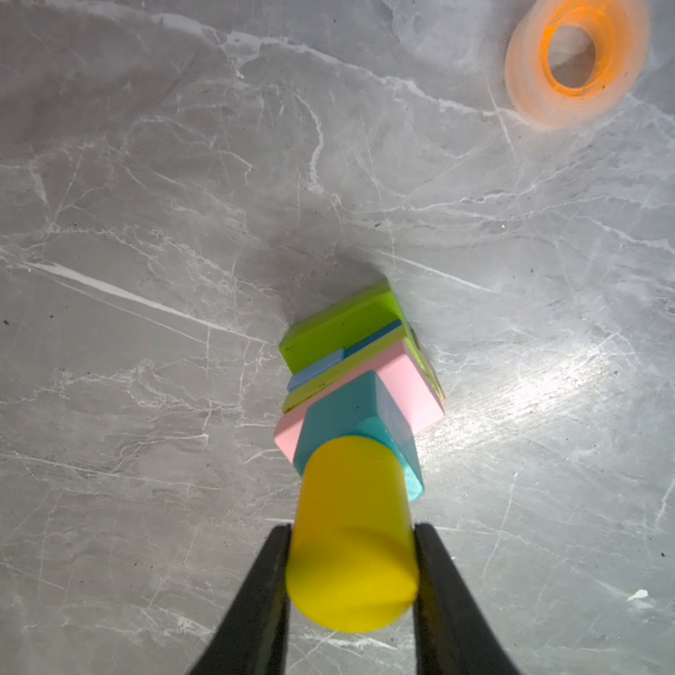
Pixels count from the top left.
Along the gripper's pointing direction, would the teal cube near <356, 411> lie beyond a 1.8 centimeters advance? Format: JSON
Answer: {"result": true}
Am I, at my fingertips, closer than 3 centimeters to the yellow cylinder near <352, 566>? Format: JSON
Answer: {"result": true}
